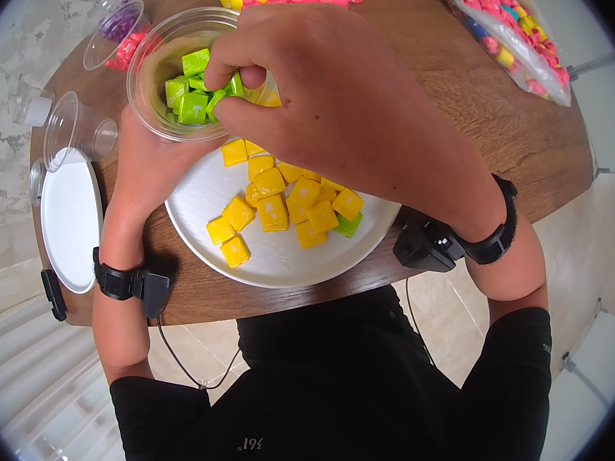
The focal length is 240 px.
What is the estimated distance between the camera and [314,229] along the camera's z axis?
196mm

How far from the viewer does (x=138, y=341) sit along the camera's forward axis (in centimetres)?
21.9

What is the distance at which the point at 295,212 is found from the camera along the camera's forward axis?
0.660 ft

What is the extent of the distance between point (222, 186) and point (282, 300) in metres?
0.127

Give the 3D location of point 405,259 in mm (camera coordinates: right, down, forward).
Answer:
(71, 21, 159)

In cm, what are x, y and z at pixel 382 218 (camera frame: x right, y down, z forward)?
(6.6, -1.1, 20.2)

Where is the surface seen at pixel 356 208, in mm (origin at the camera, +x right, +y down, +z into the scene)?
(40, -18, 193)

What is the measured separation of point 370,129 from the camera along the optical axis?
3.12 inches

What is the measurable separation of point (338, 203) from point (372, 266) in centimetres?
7.6

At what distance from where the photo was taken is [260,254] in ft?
0.701

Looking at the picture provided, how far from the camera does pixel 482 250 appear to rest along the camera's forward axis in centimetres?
12.8

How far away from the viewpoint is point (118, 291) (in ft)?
0.574

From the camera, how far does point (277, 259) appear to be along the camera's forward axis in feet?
0.698

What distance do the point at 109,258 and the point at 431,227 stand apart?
0.275 metres

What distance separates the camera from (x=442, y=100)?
0.192 m
